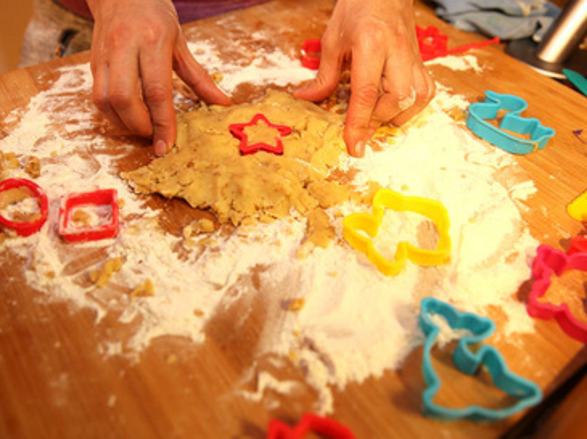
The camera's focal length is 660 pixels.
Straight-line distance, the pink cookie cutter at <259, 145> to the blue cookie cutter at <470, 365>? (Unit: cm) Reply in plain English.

The distance from the pink cookie cutter at <259, 145> to the blue cookie cutter at <470, 365> is 25.2 cm.

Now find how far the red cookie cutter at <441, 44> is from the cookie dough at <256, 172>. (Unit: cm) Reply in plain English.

The distance of the cookie dough at <256, 172> from the red cookie cutter at <441, 44> is about 32.0 cm.

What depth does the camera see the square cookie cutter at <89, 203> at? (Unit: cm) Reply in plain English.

The scene depth at the square cookie cutter at <89, 203> is 53.9 cm.

